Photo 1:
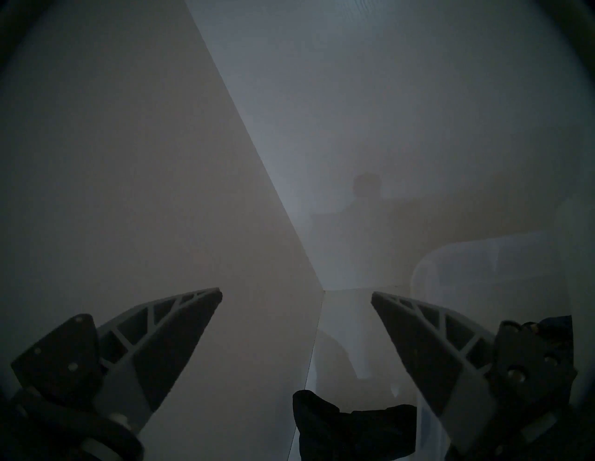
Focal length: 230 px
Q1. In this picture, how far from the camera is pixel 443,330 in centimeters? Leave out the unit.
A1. 6.8

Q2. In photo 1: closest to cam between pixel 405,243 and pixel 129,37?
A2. pixel 129,37

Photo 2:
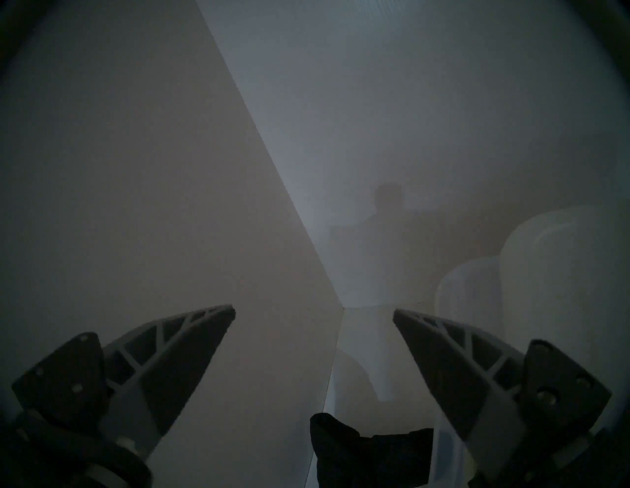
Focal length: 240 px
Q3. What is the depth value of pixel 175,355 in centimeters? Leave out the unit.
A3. 6.9

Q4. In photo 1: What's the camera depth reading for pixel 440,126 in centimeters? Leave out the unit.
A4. 25.5

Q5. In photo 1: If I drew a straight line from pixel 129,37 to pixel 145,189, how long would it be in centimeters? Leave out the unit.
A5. 14.5

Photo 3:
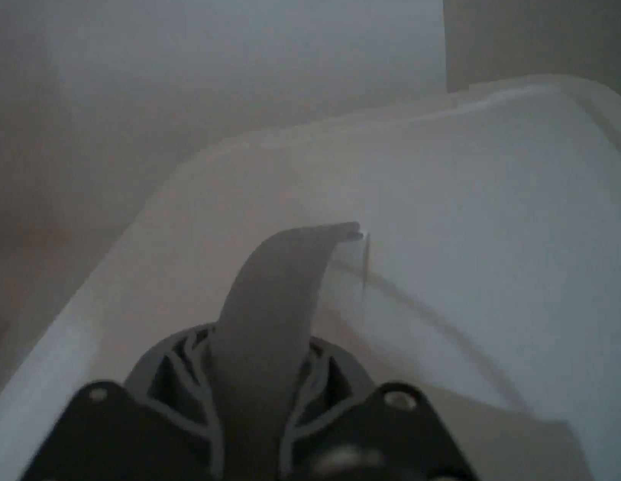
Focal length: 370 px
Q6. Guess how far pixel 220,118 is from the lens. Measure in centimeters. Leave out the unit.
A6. 43.6

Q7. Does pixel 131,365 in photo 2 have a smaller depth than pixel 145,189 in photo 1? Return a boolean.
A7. true

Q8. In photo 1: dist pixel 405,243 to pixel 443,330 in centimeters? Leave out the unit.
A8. 33.9

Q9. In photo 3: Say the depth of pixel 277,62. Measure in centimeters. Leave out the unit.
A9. 41.7

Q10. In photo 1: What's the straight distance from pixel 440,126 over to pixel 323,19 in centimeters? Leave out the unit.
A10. 18.6

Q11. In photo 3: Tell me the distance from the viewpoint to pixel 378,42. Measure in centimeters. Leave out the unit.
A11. 42.8

